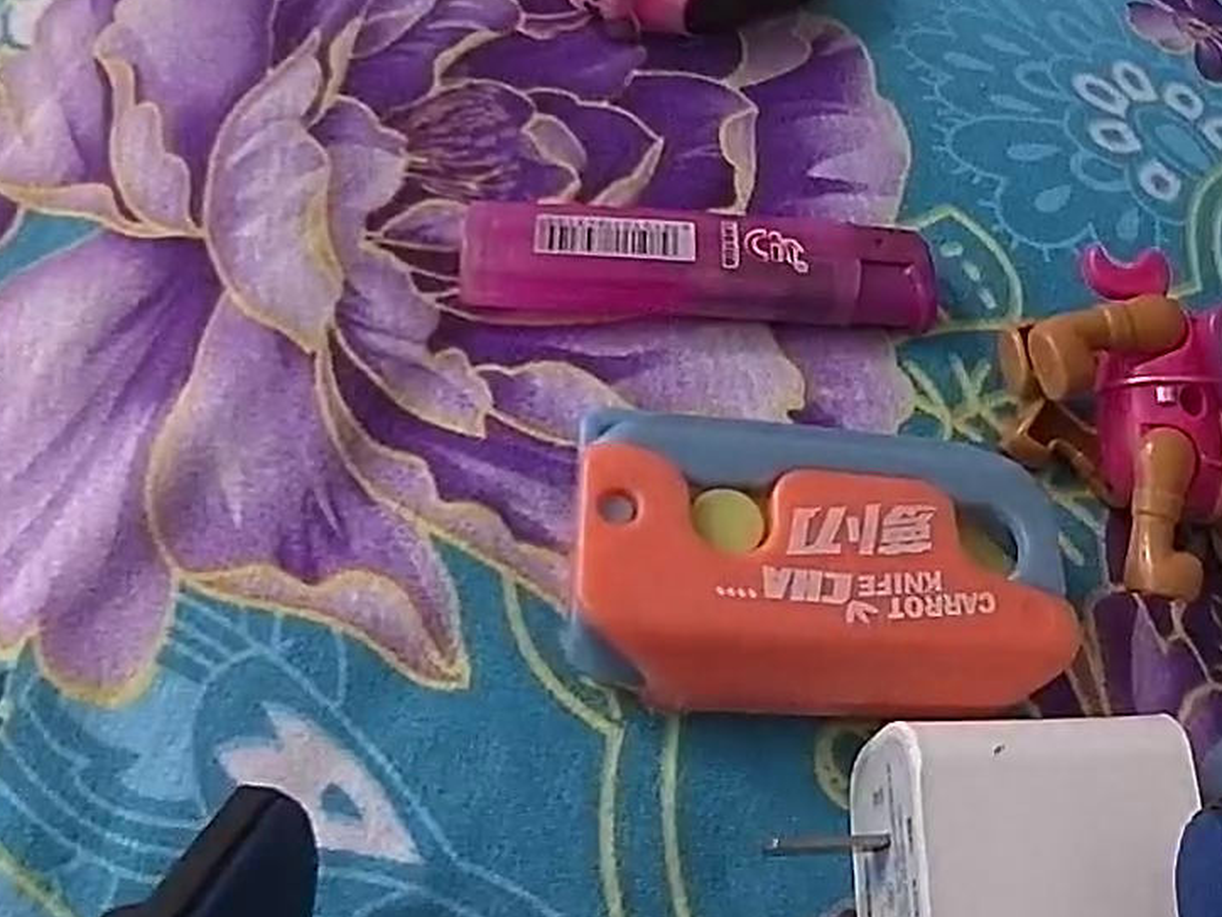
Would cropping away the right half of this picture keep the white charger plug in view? no
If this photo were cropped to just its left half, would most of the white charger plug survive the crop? no
